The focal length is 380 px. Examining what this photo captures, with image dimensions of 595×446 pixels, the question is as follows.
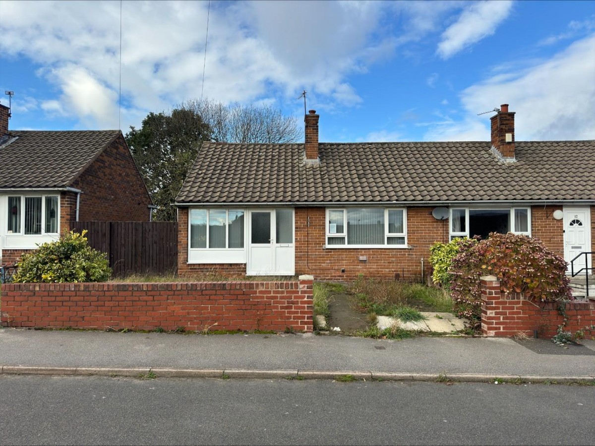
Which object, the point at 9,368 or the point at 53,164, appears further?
the point at 53,164

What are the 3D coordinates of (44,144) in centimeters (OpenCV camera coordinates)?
(-1039, -321, 1543)

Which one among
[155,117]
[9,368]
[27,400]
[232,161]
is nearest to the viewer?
[27,400]

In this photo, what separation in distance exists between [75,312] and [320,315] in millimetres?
4253

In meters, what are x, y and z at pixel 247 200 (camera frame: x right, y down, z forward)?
(-1.53, -0.67, 11.45)

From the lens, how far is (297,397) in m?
4.12

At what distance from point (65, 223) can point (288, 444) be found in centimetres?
1175

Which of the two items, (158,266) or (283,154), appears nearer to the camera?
(158,266)

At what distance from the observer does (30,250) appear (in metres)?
12.1

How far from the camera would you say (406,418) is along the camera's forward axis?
12.0ft

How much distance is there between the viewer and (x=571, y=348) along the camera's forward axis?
5488mm

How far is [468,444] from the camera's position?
127 inches

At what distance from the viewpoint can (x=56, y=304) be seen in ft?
20.5

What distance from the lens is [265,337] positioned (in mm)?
5895

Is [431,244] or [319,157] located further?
[319,157]

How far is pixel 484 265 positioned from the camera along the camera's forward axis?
6.25m

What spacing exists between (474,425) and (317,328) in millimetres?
3147

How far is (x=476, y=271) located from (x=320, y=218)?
234 inches

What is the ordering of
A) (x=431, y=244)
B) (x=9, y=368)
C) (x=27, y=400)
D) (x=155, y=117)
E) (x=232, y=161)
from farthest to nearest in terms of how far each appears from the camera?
(x=155, y=117), (x=232, y=161), (x=431, y=244), (x=9, y=368), (x=27, y=400)

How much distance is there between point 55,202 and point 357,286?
10.1m

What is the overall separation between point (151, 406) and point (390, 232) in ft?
30.1

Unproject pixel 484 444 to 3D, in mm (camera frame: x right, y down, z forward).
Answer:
(1604, 1907, 3229)

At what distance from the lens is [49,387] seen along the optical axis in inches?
169
